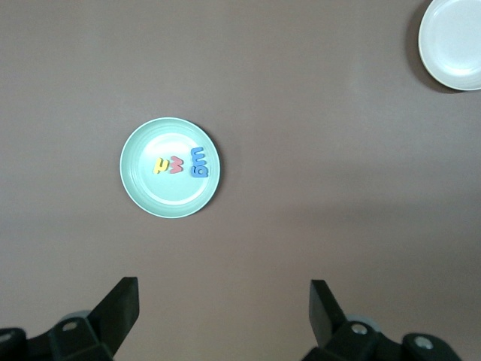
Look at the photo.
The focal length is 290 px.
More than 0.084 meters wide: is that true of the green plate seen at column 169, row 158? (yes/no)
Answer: yes
